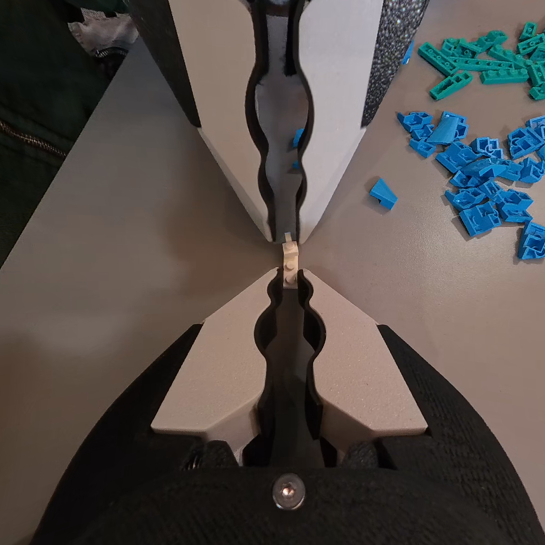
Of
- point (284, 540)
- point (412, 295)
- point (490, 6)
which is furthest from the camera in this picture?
point (490, 6)

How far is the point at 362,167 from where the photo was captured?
18.1 centimetres

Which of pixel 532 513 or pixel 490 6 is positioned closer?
pixel 532 513

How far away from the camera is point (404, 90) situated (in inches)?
8.02

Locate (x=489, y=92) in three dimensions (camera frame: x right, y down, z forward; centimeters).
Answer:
(15.4, -12.6, 20.0)

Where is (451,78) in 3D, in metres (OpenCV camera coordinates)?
(0.125, -0.132, 0.199)

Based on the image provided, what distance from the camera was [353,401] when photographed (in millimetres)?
66

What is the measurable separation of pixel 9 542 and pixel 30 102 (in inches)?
9.42

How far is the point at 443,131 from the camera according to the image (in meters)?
0.18

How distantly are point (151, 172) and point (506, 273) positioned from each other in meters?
0.22

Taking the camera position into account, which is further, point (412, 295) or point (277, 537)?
point (412, 295)

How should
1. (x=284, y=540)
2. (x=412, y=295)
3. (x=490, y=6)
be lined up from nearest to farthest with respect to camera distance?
(x=284, y=540), (x=412, y=295), (x=490, y=6)

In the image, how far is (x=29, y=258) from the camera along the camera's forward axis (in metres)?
0.17

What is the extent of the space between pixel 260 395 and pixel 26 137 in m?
0.23

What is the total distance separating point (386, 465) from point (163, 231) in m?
0.16

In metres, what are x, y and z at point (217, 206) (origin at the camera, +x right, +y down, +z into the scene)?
(-0.032, -0.038, 0.175)

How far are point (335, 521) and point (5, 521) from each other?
0.529 ft

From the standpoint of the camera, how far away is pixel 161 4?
0.10m

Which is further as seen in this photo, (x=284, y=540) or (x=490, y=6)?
(x=490, y=6)

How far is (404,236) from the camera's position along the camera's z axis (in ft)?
0.53

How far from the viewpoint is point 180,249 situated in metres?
0.17

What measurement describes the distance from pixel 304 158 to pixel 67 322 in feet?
0.47

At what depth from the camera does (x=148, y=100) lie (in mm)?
208
